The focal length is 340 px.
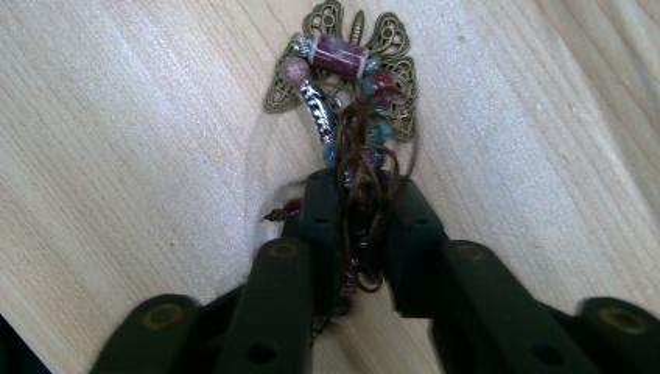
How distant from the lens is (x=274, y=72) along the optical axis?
0.336 feet

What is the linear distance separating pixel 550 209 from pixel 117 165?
0.459 feet

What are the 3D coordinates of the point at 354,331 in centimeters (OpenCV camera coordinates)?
(0.8, 4.9, 11.6)

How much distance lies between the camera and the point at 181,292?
113 mm

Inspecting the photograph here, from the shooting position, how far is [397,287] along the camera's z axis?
7.9 cm

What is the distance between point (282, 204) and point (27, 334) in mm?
100

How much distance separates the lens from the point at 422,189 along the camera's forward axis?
108 millimetres

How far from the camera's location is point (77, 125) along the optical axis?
0.105m

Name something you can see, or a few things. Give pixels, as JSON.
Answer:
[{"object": "beaded necklace", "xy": [343, 74]}]

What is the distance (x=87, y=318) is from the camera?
0.115 meters

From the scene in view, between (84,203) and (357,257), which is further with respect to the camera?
(84,203)

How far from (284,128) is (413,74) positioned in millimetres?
42

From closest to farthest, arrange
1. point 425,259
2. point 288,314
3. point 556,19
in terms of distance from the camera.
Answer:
point 288,314 < point 425,259 < point 556,19

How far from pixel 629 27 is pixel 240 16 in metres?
0.116

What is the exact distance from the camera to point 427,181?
108mm

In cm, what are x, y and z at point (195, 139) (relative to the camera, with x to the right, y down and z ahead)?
(-4.2, -1.5, 10.6)

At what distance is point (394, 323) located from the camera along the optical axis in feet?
0.378
